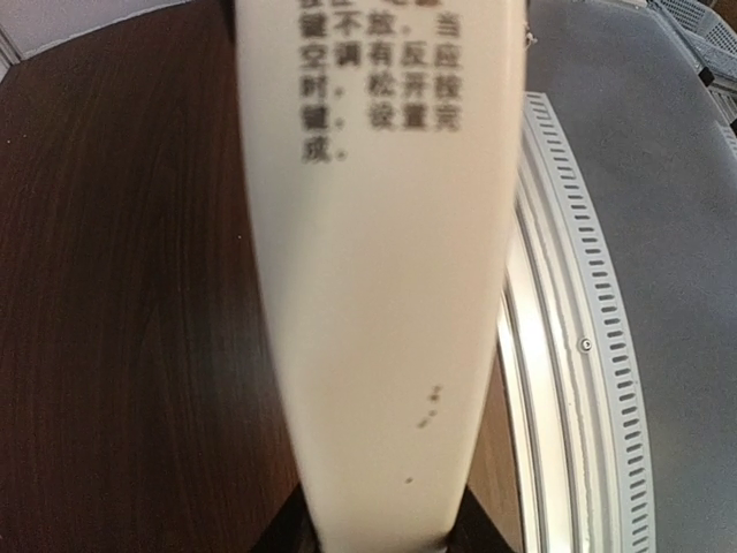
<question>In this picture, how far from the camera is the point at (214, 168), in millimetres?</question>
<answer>326</answer>
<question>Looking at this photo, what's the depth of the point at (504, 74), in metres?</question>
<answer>0.033</answer>
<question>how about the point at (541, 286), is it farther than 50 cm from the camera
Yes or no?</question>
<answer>No</answer>
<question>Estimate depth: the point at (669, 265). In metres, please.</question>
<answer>0.315</answer>
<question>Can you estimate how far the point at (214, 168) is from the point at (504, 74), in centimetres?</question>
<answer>34.8</answer>
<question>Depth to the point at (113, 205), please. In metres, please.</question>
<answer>0.311</answer>
